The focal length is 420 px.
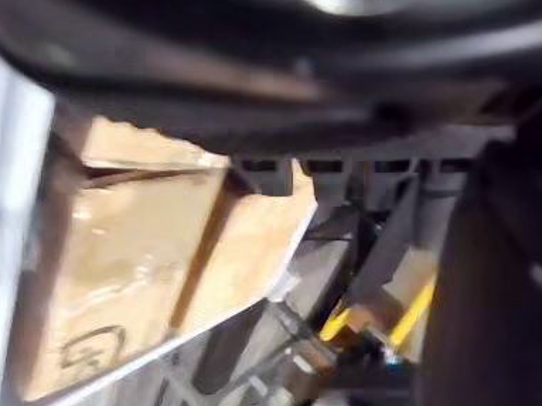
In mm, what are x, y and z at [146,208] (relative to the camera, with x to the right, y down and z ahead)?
(-116, 6, 439)

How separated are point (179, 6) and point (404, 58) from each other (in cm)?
2.6

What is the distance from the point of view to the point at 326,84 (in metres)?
0.052

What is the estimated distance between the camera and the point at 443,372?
0.059m

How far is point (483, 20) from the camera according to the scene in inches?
1.69

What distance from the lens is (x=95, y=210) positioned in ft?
1.343

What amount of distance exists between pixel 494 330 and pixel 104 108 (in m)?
0.061

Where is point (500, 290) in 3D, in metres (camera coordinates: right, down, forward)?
(0.028, 0.011, 0.047)

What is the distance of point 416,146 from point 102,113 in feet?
0.206

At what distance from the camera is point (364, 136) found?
0.063 m

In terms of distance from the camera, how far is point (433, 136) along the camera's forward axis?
8.7 centimetres

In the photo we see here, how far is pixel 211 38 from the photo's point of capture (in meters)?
0.052

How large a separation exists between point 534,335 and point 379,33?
3.9 centimetres

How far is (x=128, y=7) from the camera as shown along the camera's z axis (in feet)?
0.170

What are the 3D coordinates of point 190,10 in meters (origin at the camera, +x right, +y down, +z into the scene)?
(-0.009, -0.022, 0.051)

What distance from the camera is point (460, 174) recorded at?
0.105 metres
